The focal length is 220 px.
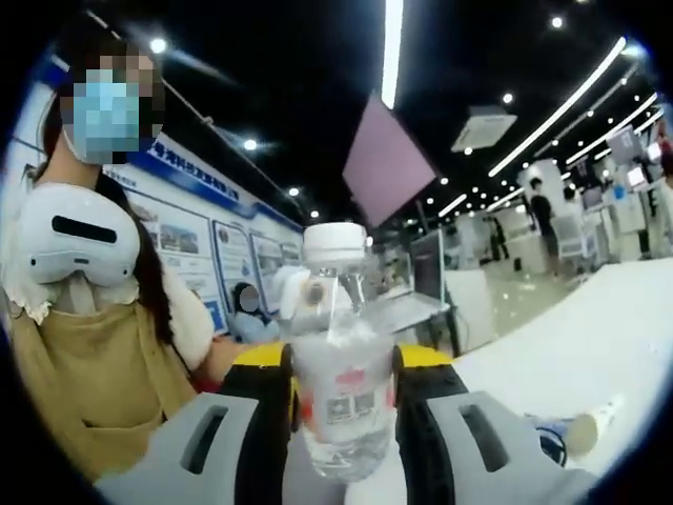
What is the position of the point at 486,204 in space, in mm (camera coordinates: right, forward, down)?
(3259, 4190, -983)

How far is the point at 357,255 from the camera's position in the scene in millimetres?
108

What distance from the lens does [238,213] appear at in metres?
2.511

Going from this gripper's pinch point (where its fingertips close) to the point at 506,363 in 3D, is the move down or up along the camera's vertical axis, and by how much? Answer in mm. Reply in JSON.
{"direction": "down", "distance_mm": 224}

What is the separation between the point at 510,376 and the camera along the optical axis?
0.321 m

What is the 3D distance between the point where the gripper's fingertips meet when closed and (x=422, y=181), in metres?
0.578

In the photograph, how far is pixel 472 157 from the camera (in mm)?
3506

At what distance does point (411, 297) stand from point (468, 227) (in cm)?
435.5

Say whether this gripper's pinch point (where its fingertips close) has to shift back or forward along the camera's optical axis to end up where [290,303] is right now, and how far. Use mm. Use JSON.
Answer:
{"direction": "forward", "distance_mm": 91}

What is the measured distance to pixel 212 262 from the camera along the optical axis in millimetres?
1849

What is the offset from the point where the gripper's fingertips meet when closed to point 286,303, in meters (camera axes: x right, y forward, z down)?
(-0.068, 0.092, 0.001)

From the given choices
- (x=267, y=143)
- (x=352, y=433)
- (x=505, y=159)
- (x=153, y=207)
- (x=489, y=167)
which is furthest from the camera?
(x=489, y=167)

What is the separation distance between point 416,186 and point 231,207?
233.4 cm

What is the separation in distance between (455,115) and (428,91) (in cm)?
70.1

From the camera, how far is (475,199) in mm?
4293

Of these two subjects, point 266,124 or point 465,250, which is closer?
point 266,124

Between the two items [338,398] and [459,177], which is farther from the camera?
[459,177]

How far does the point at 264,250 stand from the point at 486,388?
299.4 centimetres

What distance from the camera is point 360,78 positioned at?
1673mm

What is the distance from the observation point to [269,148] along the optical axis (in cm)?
250.2

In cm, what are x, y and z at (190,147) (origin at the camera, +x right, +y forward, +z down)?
(-150.1, 168.8, -100.3)

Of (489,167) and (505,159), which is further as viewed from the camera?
(489,167)

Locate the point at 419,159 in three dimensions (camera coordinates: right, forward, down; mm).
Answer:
(219, 567, -251)

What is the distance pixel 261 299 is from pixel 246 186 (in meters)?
1.570

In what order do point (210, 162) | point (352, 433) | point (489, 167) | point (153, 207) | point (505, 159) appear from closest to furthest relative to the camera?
point (352, 433), point (153, 207), point (210, 162), point (505, 159), point (489, 167)

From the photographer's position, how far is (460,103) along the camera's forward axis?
214.7 centimetres

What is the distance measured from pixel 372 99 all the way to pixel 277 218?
337.3 centimetres
